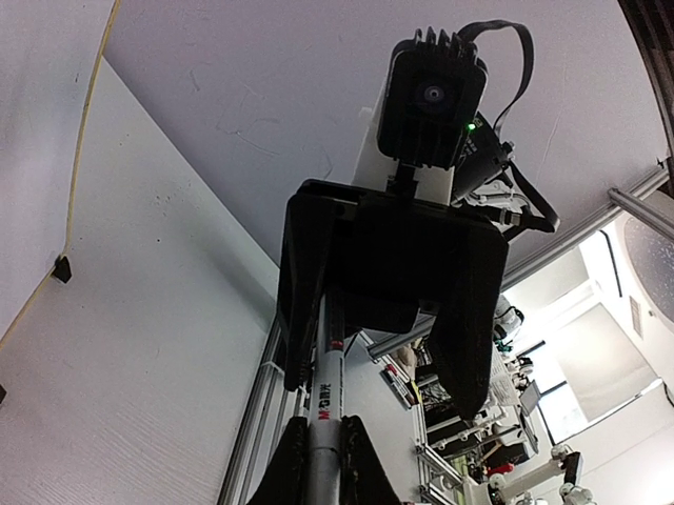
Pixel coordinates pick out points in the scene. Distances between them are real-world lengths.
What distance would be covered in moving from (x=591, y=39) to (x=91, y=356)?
0.98 m

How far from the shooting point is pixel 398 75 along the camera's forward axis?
12.5cm

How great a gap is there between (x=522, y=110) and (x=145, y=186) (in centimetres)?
70.8

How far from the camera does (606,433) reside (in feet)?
10.47

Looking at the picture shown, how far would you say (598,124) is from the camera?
592 millimetres

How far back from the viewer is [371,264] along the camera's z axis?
172 millimetres

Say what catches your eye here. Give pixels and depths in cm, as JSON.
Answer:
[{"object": "marker", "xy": [321, 404], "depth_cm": 9.5}]

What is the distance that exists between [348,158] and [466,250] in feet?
1.84

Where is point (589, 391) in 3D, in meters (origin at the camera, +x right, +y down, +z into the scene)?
(3.507, 1.959, 3.657)

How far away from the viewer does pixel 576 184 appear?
660 mm

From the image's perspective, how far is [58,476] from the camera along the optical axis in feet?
0.68

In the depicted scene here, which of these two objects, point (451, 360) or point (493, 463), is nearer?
point (451, 360)

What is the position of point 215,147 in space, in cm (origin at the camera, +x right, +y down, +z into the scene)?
(-22.8, -19.9, 68.4)

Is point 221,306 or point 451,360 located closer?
point 451,360

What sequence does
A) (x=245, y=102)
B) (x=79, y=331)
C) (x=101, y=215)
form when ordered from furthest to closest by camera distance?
(x=245, y=102) → (x=101, y=215) → (x=79, y=331)

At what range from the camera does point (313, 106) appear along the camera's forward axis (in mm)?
646

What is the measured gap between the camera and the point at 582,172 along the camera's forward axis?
645 millimetres

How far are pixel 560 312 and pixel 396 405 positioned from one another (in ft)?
14.44
